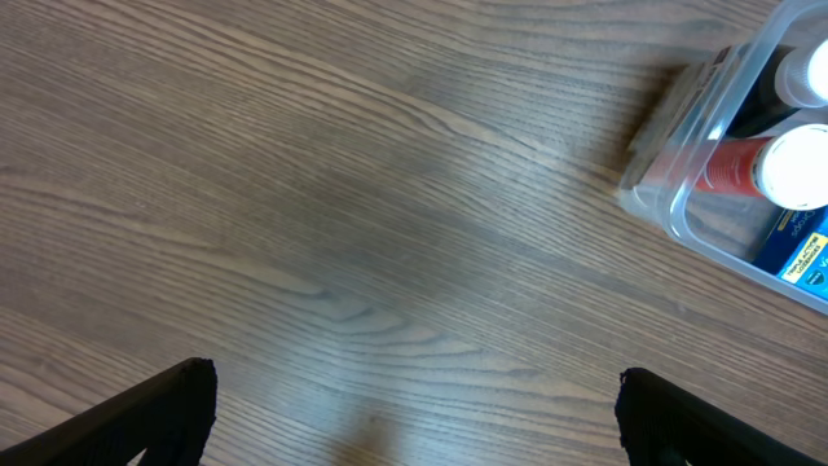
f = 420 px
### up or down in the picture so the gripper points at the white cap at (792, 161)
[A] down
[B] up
[B] up

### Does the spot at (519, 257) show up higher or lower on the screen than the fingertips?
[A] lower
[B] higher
[B] higher

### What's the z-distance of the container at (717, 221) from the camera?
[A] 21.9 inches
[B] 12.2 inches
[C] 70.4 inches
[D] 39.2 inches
[B] 12.2 inches

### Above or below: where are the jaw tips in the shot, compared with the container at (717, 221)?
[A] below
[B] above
[A] below

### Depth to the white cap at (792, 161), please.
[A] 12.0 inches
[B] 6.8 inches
[B] 6.8 inches

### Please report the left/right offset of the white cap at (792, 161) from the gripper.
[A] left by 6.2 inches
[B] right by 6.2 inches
[B] right by 6.2 inches

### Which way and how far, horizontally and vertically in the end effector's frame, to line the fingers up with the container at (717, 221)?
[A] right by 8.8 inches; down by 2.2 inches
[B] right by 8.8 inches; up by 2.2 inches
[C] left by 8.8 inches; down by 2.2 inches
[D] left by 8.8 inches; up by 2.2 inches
[A] right by 8.8 inches; down by 2.2 inches

